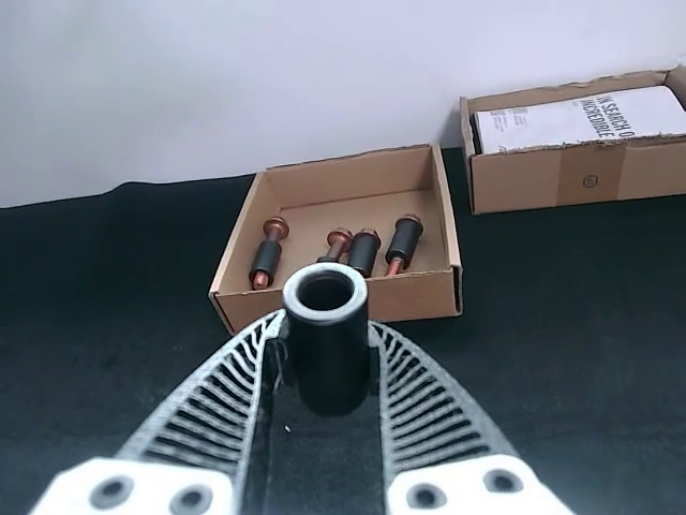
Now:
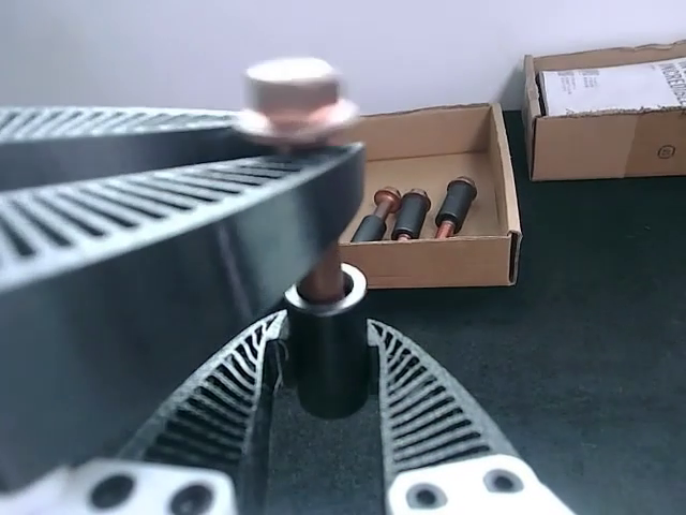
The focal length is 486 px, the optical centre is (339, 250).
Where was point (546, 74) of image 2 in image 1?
[480, 114]
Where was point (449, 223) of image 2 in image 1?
[398, 260]
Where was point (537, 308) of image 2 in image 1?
[482, 334]
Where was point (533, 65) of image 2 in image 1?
[467, 107]
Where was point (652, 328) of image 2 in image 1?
[585, 347]
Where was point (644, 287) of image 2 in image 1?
[577, 308]
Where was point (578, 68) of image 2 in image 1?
[508, 107]
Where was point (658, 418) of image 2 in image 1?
[594, 431]
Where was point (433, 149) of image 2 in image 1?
[382, 188]
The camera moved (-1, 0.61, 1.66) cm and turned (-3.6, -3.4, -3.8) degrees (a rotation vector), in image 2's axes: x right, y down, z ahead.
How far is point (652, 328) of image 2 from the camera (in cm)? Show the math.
Same point in image 1: (585, 347)
Lens distortion: small
Corrected for the turn = (585, 347) rotated by (3.6, 3.4, 3.8) degrees = (613, 336)
Parallax in x = 613 - 652 = -39 px
Pixels from centre = 613 - 339 = 274 px
Depth = (focal length * move right - pixels from centre * move ahead) / parallax = (486 * (-1) - 274 * 1.66) / (-39) = (-486 - 454.84) / (-39) = -940.84 / (-39) = 24.1 cm
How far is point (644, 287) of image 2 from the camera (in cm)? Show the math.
Same point in image 1: (577, 308)
Lens distortion: small
Corrected for the turn = (577, 308) rotated by (3.6, 3.4, 3.8) degrees = (609, 296)
Parallax in x = 609 - 644 = -35 px
Pixels from centre = 609 - 339 = 270 px
Depth = (focal length * move right - pixels from centre * move ahead) / parallax = (486 * (-1) - 270 * 1.66) / (-35) = (-486 - 448.2) / (-35) = -934.2 / (-35) = 26.7 cm
